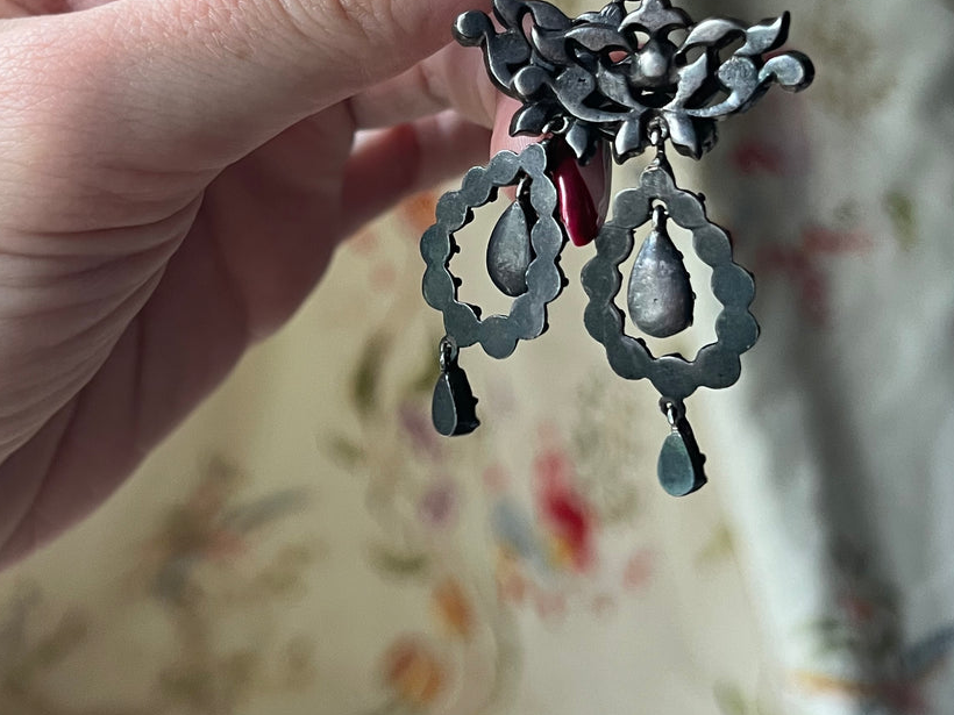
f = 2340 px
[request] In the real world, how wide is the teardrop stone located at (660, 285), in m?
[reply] 0.006
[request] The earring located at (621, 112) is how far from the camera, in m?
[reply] 0.228
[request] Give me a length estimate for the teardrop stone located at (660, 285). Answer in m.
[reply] 0.012
